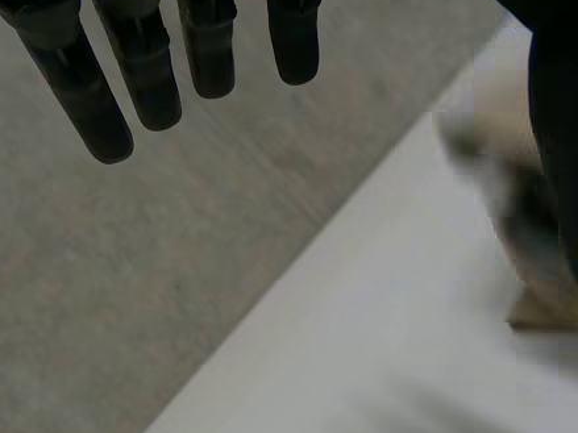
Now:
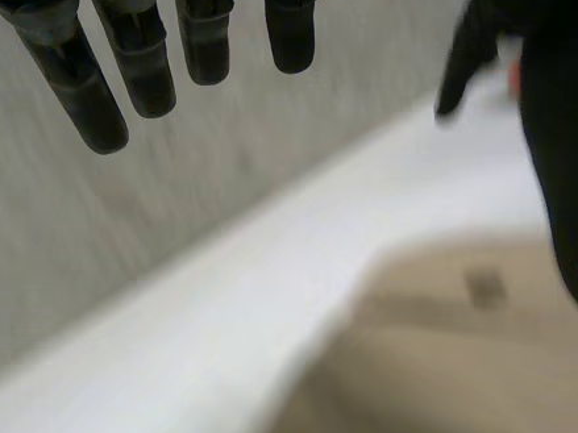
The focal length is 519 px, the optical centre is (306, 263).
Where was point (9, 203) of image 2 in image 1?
[204, 180]
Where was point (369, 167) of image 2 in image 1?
[504, 57]
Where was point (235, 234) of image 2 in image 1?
[391, 159]
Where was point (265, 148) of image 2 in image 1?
[396, 72]
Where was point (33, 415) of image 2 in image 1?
[279, 337]
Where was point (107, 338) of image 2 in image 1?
[312, 271]
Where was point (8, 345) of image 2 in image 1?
[233, 297]
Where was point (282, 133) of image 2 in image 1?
[409, 53]
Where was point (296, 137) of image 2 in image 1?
[423, 53]
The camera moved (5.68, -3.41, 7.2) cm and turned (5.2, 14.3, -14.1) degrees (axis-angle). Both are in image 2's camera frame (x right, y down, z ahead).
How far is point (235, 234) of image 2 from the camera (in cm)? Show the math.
Same point in image 1: (391, 159)
Lens distortion: small
Without the rotation = (391, 159) rotated by (-5.2, -14.3, 14.1) degrees = (278, 216)
Parallax in x = 278 - 235 = 43 px
Pixels from centre = 278 - 306 = -28 px
Depth = (focal length × move right - pixels from centre × move ahead) / parallax = (519 × 5.68 - (-28) × 7.2) / 43 = (2947.92 - (-201.6)) / 43 = 3149.52 / 43 = 73.2 cm
